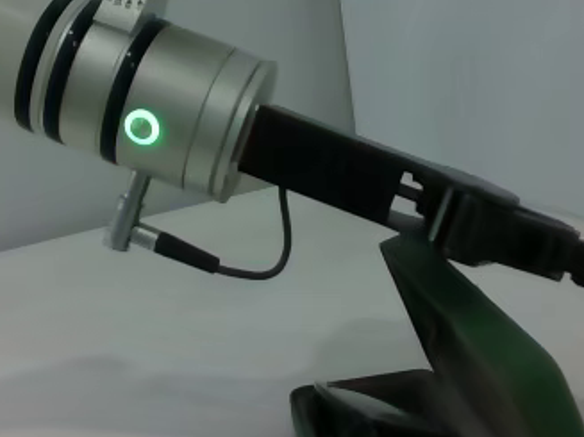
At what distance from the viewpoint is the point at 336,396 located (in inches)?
19.60

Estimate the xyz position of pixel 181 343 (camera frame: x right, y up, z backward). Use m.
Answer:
(-0.065, -0.073, -0.633)

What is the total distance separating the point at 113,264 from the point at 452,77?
29.6cm

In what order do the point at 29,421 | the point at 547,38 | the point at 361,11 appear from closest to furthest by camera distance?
the point at 29,421
the point at 547,38
the point at 361,11

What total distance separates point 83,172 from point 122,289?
0.584 ft

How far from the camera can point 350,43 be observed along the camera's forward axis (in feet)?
3.110

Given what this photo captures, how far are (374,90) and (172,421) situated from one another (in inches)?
18.51

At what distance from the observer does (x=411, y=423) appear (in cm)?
46.8

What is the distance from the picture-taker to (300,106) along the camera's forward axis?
97.4cm

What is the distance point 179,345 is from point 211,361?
0.115ft

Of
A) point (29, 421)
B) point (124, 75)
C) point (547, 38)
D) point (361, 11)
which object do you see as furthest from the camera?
point (361, 11)

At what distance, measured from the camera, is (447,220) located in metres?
0.404

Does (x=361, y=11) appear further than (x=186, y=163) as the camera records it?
Yes

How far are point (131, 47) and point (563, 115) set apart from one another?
0.422 metres

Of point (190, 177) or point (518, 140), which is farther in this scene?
point (518, 140)

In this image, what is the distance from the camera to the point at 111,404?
565mm

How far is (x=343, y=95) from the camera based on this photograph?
3.254 ft

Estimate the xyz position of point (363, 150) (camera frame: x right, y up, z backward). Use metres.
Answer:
(0.026, 0.025, -0.401)

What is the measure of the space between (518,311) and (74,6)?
0.332 metres

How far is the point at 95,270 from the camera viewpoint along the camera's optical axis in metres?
0.781

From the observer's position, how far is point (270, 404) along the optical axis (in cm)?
54.6

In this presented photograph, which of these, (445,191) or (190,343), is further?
(190,343)

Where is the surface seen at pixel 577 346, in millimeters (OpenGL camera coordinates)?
(143, -64, -559)
